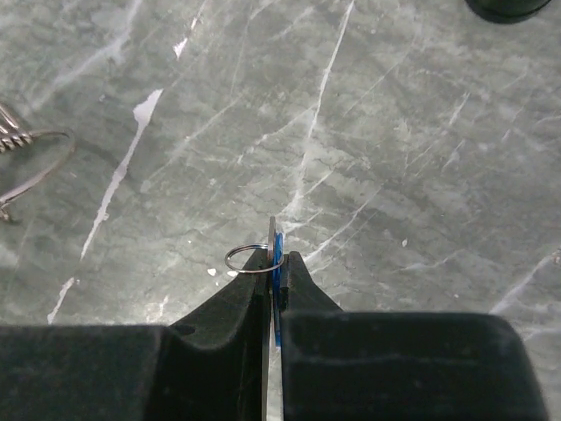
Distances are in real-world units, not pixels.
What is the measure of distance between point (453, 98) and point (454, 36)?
0.029 metres

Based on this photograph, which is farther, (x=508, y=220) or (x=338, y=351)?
(x=508, y=220)

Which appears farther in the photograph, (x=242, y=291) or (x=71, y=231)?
(x=71, y=231)

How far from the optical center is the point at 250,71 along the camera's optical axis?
0.651 feet

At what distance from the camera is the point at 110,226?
0.702ft

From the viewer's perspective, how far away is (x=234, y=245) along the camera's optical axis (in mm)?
202

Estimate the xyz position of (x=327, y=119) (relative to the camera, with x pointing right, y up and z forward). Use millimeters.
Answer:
(23, 45, 192)

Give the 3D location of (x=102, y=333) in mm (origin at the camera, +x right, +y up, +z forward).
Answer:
(-16, -11, 35)

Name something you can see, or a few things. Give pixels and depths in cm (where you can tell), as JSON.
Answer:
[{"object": "small ring", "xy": [249, 261]}, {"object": "blue key", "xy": [277, 258], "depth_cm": 13.2}]

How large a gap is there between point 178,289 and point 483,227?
0.154m

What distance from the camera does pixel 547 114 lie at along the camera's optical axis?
17.3 cm

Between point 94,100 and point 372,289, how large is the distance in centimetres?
17.7

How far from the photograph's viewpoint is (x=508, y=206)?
177 millimetres

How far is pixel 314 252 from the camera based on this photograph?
0.194m

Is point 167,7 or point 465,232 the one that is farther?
point 167,7

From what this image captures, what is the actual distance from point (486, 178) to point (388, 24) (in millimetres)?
87

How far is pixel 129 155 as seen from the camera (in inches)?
8.32

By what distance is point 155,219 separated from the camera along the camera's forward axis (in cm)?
20.9
